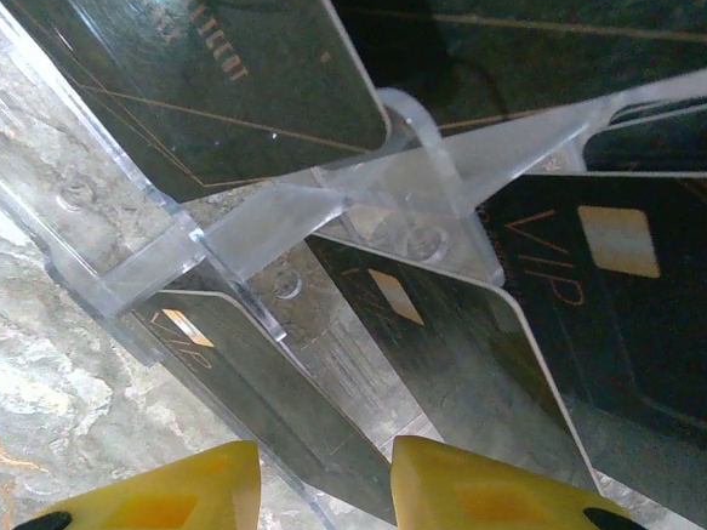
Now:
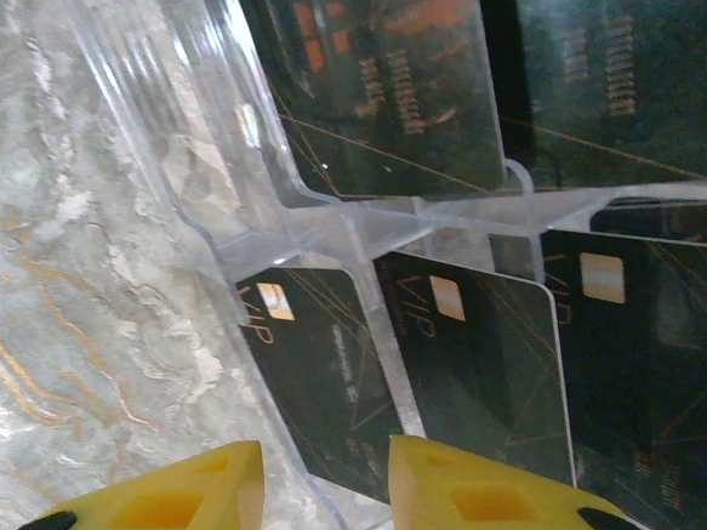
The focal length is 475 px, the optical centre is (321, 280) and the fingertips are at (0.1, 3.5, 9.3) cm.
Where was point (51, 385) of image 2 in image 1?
out of view
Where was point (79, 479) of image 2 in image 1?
out of view
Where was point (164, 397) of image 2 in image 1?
[43, 432]
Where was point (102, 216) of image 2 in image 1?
out of view
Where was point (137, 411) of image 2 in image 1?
[14, 453]
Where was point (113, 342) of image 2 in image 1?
out of view
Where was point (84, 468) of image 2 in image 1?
out of view
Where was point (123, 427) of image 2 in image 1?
[0, 473]
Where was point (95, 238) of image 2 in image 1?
out of view
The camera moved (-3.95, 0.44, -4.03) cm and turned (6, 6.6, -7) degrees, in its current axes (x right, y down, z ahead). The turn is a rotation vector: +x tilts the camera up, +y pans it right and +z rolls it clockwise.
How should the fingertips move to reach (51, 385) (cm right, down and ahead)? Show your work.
Same point in image 1: out of view, so can't triangulate
Depth by eye ≈ 13.2 cm
Right of the camera = (x − centre x) × depth ÷ focal length = (51 − 321) × 13.2 ÷ 475 = -7.5 cm
Down from the camera = (y − centre y) × depth ÷ focal length = (385 − 280) × 13.2 ÷ 475 = 2.9 cm
From the fingertips = (right, down, depth) − fingertips = (-7.5, 2.9, 13.2) − (0.1, 3.5, 9.3) = (-7.6, -0.6, 3.9) cm
Is that point where the fingertips would close? no
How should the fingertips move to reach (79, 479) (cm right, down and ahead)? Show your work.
Same point in image 1: out of view, so can't triangulate
Depth by eye ≈ 14.3 cm
Right of the camera ≈ -7.4 cm
Down from the camera ≈ 6.1 cm
From the fingertips = (right, down, depth) − fingertips = (-7.4, 6.1, 14.3) − (0.1, 3.5, 9.3) = (-7.5, 2.6, 5.0) cm
Is that point where the fingertips would close? no
